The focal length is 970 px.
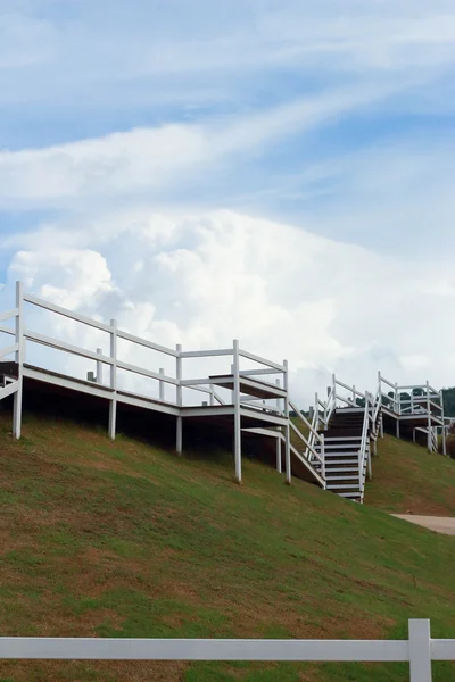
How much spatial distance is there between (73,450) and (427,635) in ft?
41.8

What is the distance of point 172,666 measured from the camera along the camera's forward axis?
10898 millimetres

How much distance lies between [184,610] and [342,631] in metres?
2.53

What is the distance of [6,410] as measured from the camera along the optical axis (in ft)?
60.7

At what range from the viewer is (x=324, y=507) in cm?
2466

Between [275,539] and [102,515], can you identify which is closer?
[102,515]

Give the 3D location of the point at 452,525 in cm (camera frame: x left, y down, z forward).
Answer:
(-686, 564, 2947)

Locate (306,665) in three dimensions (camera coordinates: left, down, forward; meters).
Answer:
(-1.00, 4.10, 12.18)

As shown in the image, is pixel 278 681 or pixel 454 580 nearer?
pixel 278 681

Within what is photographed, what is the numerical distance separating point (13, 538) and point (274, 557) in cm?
522

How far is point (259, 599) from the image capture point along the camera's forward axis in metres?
14.2

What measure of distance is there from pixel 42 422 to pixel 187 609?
7.58 metres

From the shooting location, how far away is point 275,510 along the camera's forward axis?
2170cm

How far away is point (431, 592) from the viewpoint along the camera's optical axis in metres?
19.0

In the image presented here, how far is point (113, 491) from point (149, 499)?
77 centimetres

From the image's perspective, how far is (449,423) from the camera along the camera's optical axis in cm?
6028

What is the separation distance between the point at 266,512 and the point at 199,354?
488cm

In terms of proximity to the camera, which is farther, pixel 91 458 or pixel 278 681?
pixel 91 458

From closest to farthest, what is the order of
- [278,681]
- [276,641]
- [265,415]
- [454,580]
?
1. [276,641]
2. [278,681]
3. [454,580]
4. [265,415]

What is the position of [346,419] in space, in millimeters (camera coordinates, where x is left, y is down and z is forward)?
(-5124, 3408, 41625)

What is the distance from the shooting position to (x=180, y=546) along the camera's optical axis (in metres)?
15.5

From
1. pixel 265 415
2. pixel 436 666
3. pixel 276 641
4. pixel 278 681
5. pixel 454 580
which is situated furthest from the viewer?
pixel 265 415

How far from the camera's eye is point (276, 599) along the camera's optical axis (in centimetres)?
1446
